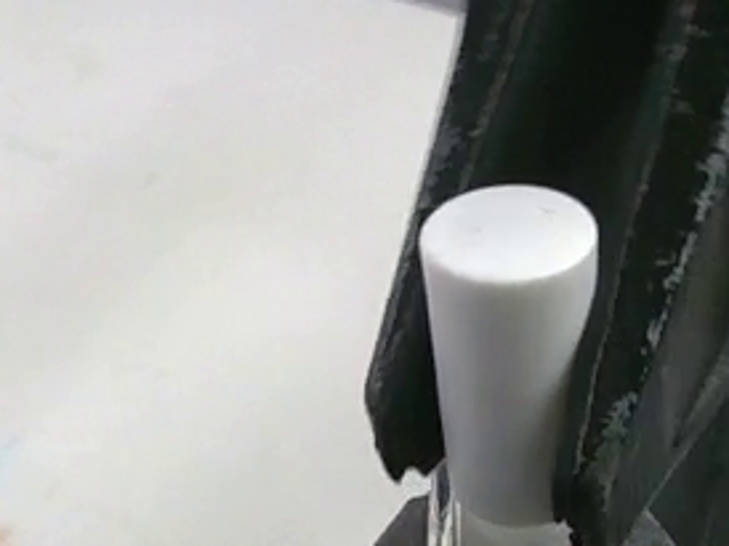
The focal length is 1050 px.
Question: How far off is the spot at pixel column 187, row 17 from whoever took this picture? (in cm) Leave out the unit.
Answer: 82.4

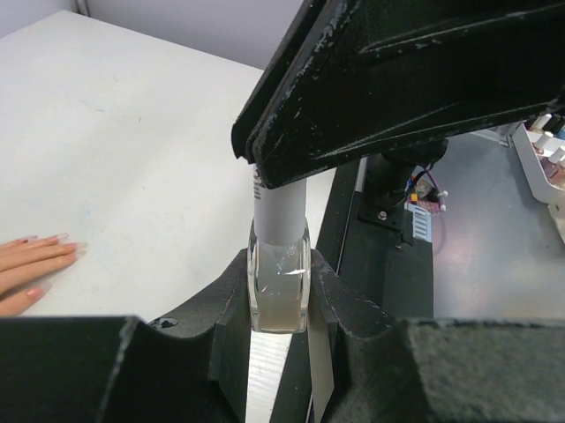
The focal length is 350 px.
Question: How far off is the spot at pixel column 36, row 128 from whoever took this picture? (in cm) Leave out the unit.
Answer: 53.3

